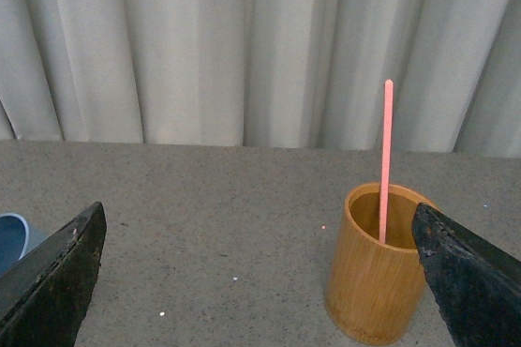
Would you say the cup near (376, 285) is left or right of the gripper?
right

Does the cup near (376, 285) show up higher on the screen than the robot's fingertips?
no

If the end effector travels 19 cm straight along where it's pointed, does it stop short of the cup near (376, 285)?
no

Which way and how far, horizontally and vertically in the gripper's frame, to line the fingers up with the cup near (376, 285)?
11.9 cm to the right and 19.4 cm down

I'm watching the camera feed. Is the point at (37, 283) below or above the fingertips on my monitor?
below

